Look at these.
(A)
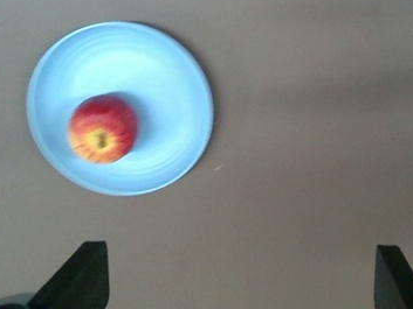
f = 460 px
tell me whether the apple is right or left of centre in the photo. Left
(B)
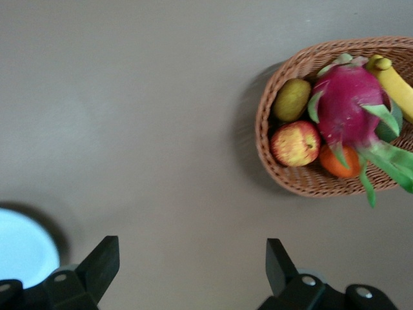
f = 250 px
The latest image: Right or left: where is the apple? Right
